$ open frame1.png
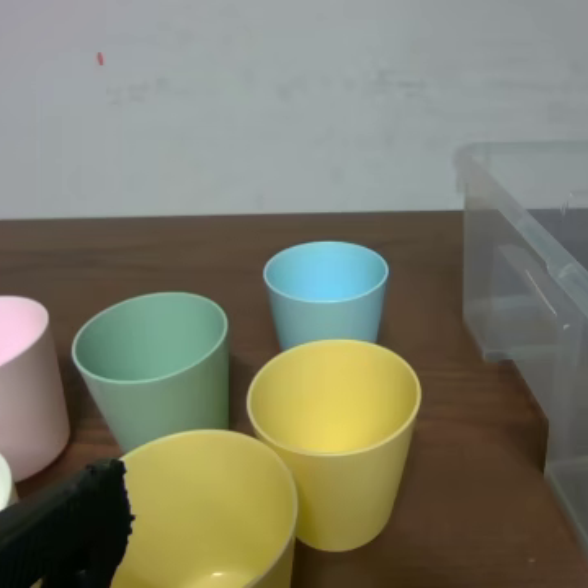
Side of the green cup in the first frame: left.
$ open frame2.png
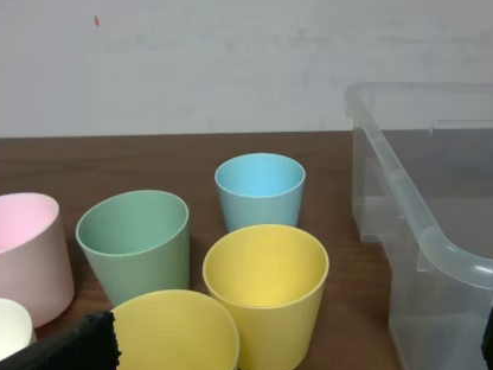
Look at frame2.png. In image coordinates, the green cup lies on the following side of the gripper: left.
